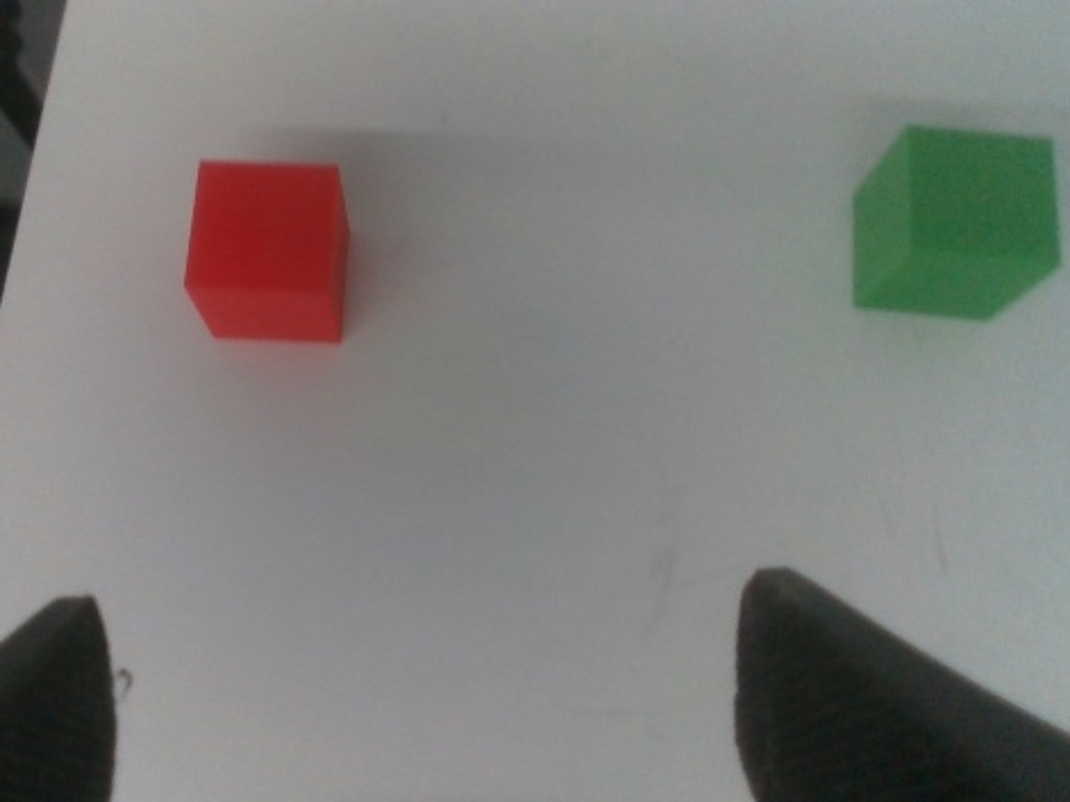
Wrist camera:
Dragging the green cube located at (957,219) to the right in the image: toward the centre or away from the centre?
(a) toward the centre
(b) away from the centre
b

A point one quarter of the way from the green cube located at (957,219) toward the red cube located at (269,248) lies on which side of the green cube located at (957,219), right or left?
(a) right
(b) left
b

